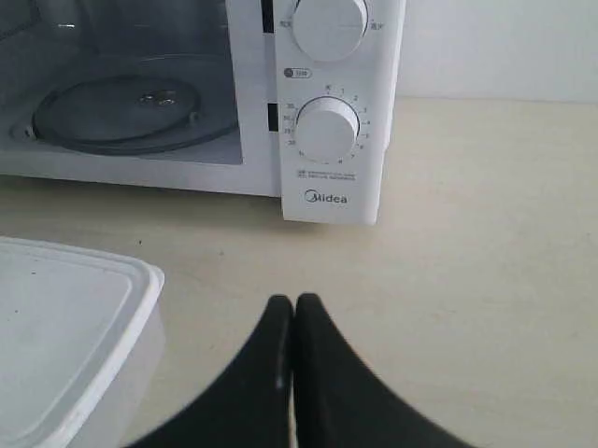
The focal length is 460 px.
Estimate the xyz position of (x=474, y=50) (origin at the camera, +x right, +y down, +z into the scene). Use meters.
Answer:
(0.220, -0.191, 0.575)

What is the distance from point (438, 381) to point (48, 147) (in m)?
0.390

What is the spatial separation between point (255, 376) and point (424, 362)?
24.4 cm

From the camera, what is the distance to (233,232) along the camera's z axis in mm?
406

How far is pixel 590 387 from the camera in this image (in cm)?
27.7

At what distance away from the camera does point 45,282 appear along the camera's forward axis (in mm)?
282

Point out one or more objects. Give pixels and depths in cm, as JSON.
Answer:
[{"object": "container", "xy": [65, 346], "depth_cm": 24.3}]

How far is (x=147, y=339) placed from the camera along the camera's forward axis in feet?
1.040

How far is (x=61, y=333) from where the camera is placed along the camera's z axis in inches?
9.85

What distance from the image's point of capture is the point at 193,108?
1.555 ft

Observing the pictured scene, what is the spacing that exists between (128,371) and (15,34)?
0.431 meters

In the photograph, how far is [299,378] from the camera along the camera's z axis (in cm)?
9.6

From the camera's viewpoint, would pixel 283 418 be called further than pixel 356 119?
No

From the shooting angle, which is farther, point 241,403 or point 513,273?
point 513,273

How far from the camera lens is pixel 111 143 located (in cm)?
42.7

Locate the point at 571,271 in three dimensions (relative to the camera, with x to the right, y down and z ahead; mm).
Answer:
(209, 51, 354)

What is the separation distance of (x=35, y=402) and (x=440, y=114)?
515 millimetres

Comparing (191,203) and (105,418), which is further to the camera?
(191,203)
